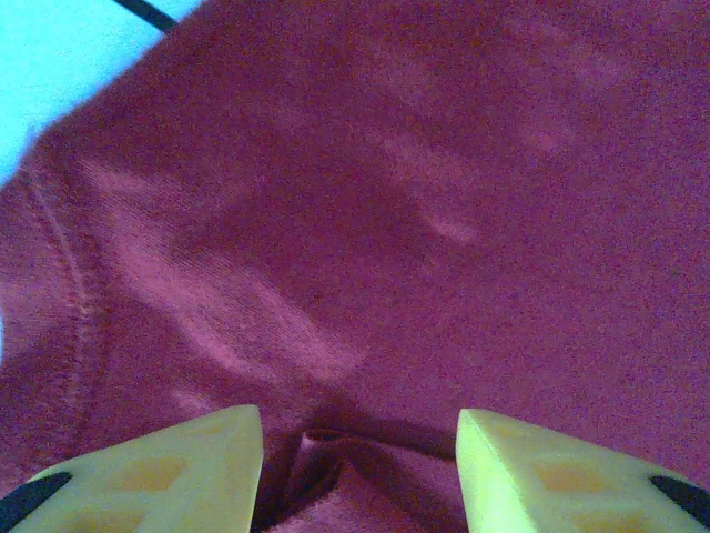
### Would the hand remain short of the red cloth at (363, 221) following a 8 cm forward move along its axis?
No

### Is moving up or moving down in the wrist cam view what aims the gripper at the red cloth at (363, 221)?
Up

